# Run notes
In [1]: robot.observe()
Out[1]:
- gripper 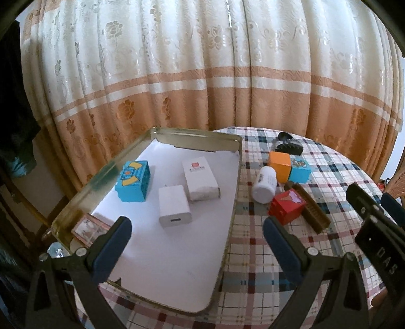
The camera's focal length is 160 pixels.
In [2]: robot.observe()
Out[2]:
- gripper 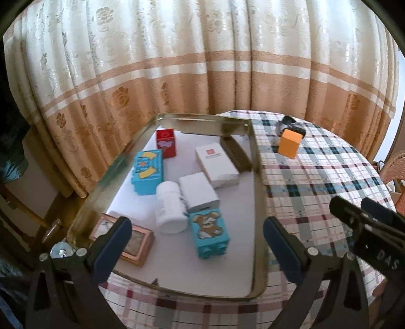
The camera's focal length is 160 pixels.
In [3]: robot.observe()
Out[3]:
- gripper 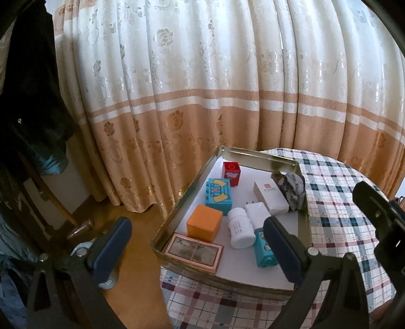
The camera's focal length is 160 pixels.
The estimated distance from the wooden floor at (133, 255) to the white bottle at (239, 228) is 33.3 inches.
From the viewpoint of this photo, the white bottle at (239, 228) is 7.6 inches away.
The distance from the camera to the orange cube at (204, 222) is 7.7 inches.
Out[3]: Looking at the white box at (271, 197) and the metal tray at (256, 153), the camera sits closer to the white box.
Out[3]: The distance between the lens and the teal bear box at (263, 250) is 6.4 inches.
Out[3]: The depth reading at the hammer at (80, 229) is 24.2 inches.
